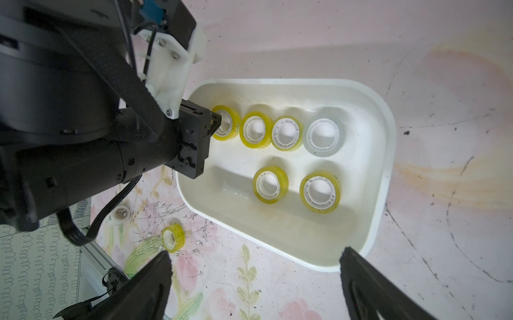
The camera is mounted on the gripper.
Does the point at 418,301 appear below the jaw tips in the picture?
yes
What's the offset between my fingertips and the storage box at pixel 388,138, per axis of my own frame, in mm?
104mm to the right, 37mm up, 69mm forward
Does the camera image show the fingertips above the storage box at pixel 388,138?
no
